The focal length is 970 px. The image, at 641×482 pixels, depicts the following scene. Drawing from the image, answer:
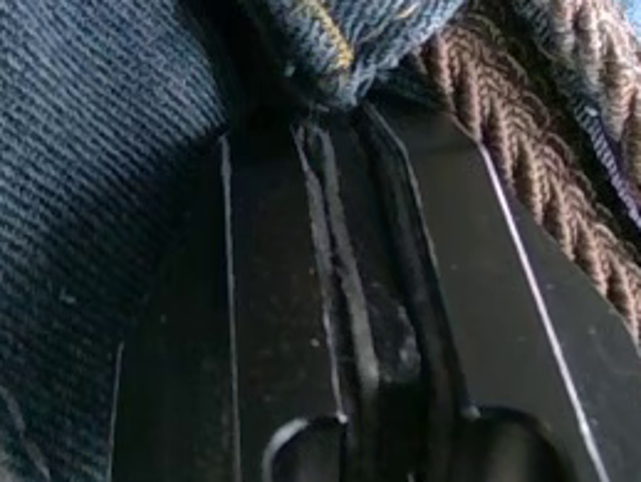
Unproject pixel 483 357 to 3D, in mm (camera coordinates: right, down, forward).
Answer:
(10, 7, 62)

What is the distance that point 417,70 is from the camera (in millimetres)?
90

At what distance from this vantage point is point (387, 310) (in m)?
0.067

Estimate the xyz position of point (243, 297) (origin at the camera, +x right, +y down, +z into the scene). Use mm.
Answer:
(-5, 4, 65)

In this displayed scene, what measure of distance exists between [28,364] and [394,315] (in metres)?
0.034

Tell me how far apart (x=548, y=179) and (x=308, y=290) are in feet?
0.126

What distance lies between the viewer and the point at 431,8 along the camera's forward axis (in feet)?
0.282

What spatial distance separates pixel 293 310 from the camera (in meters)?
0.064

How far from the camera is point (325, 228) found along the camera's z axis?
74 mm

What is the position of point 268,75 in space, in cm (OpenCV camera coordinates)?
(-0.5, -1.6, 9.1)

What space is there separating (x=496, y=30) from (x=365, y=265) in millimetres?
33

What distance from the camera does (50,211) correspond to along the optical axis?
0.273 feet

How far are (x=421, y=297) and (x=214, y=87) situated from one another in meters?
0.036

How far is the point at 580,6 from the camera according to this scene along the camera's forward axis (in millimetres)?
89

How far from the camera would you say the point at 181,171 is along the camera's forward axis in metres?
0.092

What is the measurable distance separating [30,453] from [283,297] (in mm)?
32

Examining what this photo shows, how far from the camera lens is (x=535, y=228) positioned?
75 mm
